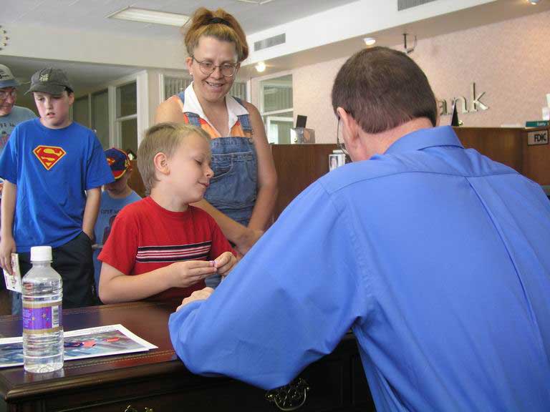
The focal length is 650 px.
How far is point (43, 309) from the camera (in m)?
1.045
